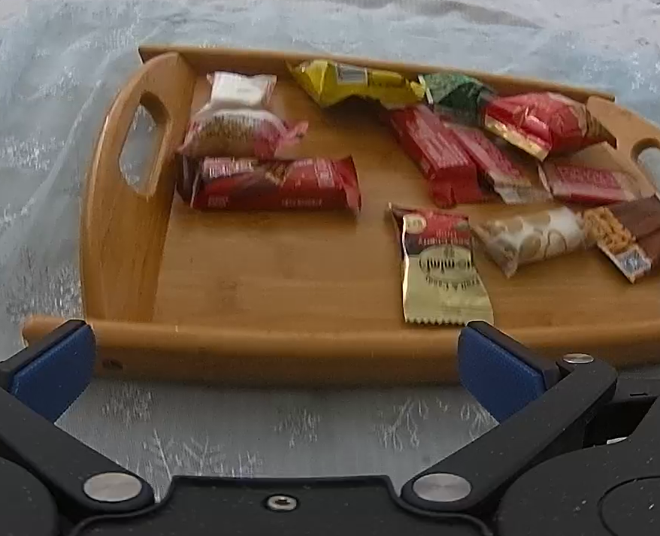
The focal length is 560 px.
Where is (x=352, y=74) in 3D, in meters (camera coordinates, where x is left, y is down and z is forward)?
(-0.014, -0.111, 0.311)

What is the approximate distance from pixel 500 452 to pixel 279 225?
0.647 feet

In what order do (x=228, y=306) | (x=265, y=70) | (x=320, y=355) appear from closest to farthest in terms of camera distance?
(x=320, y=355) → (x=228, y=306) → (x=265, y=70)

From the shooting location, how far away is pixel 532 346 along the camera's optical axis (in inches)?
8.00

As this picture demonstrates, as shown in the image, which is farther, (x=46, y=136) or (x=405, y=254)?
(x=46, y=136)

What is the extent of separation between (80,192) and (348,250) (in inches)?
5.21

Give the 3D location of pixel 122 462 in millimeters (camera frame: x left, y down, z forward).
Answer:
(66, 66, 169)

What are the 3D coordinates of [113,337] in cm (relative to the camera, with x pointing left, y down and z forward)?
(7.2, 2.5, 17.9)

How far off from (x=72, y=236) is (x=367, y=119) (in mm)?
192

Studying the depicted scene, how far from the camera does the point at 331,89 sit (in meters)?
0.311

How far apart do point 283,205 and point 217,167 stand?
0.036 metres

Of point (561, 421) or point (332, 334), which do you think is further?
point (332, 334)

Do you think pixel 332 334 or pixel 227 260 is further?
pixel 227 260

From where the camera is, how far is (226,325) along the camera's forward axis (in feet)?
0.702

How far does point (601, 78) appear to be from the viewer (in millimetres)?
462

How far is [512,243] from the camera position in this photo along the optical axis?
0.833 feet

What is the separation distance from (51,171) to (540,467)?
0.266m

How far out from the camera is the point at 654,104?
1.411ft

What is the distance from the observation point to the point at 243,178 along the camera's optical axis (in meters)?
0.257

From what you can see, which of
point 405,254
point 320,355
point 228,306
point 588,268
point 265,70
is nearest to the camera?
point 320,355

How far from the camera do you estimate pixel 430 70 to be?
1.249 ft

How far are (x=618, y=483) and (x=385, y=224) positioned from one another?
215mm

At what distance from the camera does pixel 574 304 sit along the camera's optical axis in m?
0.250
